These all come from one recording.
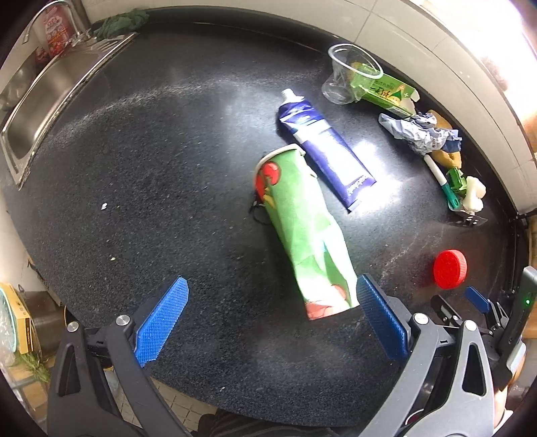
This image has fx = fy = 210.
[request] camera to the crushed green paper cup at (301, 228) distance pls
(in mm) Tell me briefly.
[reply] Roughly 139 mm.
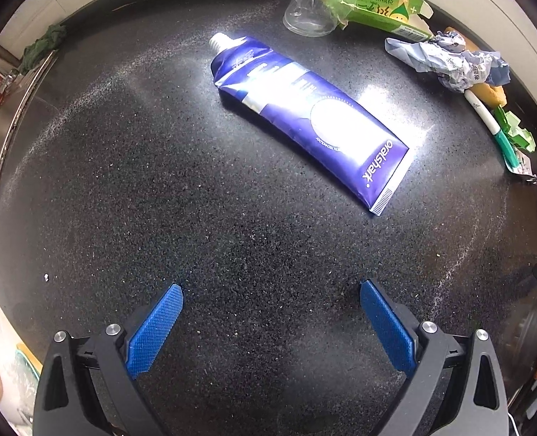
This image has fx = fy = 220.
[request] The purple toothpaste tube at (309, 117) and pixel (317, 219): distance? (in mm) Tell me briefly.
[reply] Close to 57 mm.
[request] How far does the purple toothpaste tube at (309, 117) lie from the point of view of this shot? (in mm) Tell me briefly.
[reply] Depth: 113 mm.
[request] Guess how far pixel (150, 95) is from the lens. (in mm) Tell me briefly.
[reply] It's 127 mm away.
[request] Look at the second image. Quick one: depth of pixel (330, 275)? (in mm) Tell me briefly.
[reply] Looks like 108 mm.
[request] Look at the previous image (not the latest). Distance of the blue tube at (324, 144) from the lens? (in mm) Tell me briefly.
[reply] About 204 mm.
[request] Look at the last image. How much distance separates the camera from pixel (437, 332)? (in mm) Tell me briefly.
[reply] I'd say 59 mm.
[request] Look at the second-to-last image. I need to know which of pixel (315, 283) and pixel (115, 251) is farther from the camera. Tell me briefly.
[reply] Farther: pixel (115, 251)
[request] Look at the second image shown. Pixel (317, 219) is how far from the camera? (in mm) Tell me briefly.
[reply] 113 mm from the camera.
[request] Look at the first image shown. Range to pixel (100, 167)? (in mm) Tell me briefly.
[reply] Pixel (100, 167) sits about 179 mm away.
